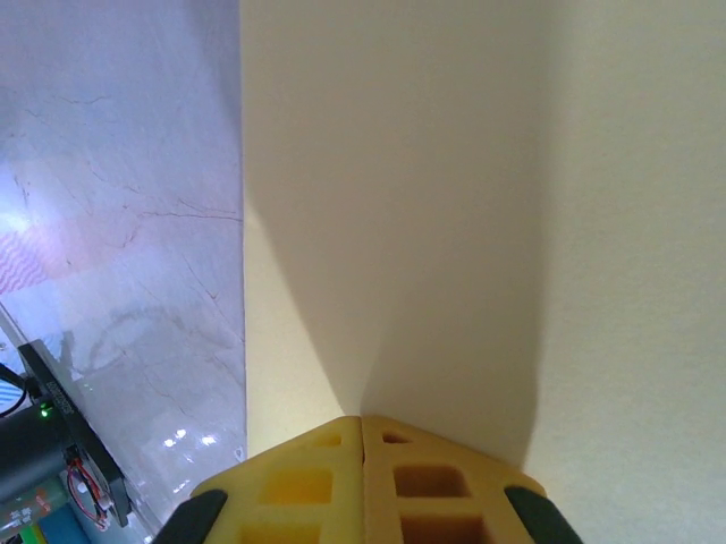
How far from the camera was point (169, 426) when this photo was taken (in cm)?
19.3

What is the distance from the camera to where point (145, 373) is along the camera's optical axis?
7.45 inches

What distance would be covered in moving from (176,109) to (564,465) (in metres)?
0.103

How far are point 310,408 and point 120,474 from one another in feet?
0.973

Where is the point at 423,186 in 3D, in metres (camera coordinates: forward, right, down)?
(0.064, 0.009, -0.012)

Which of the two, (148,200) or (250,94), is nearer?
(250,94)

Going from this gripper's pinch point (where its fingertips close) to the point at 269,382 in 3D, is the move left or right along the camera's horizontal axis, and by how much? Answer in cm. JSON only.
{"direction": "left", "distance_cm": 2.4}

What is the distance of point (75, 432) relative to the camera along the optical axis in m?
0.351

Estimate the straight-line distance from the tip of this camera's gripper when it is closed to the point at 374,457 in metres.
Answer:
0.021

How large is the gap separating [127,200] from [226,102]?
2.72 inches

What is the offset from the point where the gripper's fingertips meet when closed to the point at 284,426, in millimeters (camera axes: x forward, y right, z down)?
(26, -21, 6)

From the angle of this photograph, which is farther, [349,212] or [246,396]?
[246,396]

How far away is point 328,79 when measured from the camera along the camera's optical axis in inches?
2.69

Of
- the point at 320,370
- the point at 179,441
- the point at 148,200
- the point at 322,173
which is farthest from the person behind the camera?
the point at 179,441

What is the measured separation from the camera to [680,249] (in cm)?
4.5

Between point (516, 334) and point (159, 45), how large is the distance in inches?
3.72

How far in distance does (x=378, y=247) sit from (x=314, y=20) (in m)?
0.036

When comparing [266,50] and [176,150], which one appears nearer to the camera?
[266,50]

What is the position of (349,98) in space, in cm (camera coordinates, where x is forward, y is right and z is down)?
(6.7, -0.1, -2.6)

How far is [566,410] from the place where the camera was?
6.0 centimetres

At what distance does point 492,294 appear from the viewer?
6.2cm

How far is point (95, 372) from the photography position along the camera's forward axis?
0.854 ft

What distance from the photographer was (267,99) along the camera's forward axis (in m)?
0.079

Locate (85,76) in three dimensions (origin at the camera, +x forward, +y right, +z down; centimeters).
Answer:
(12.8, -7.9, -5.7)

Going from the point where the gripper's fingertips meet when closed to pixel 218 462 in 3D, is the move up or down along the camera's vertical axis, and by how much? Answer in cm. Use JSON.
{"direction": "down", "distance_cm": 3.6}

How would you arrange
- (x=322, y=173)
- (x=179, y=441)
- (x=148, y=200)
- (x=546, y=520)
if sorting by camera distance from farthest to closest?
(x=179, y=441)
(x=148, y=200)
(x=322, y=173)
(x=546, y=520)

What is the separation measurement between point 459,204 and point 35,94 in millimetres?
176
